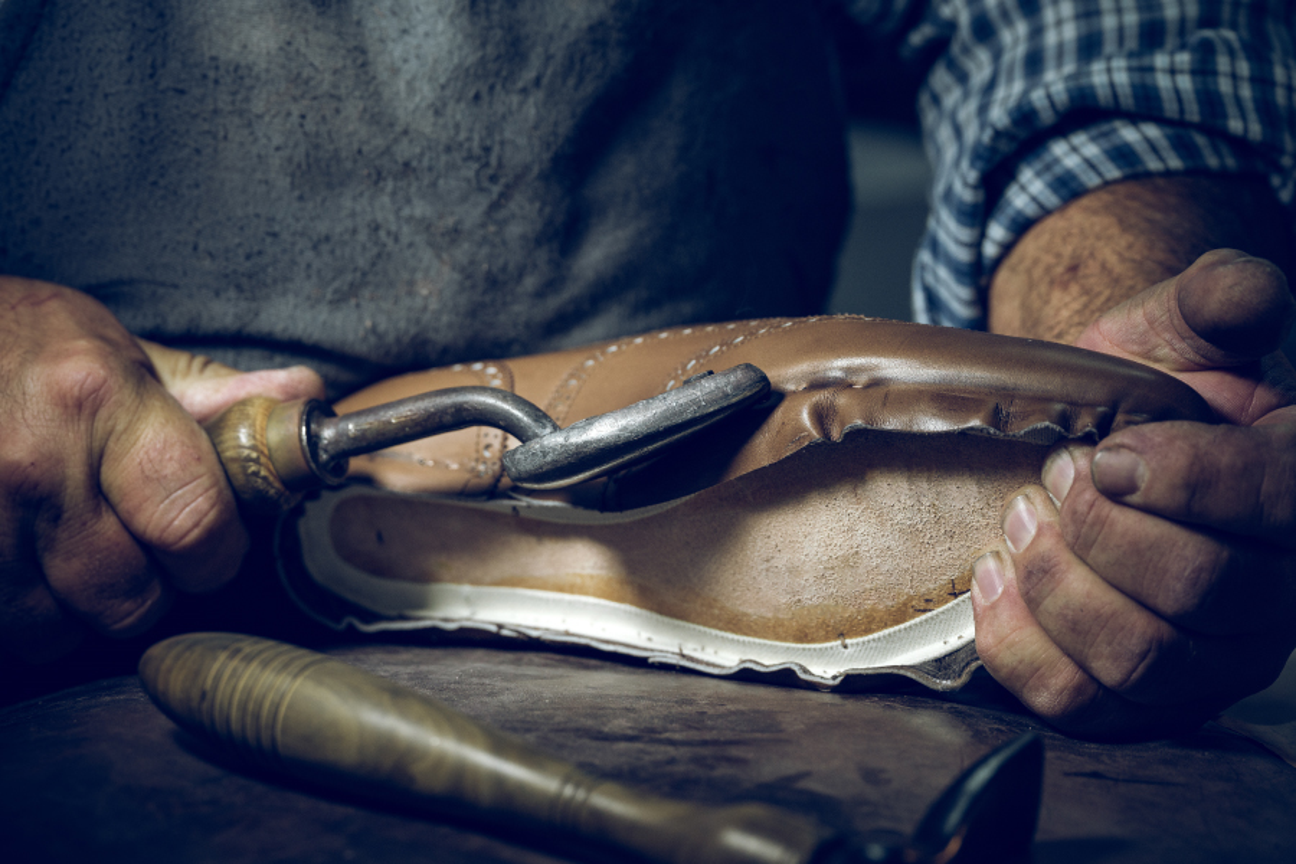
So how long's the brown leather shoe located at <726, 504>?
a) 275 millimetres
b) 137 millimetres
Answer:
a
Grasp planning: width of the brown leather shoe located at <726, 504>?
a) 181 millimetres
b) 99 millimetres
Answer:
b
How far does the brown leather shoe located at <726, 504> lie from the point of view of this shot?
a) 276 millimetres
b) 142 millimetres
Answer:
a
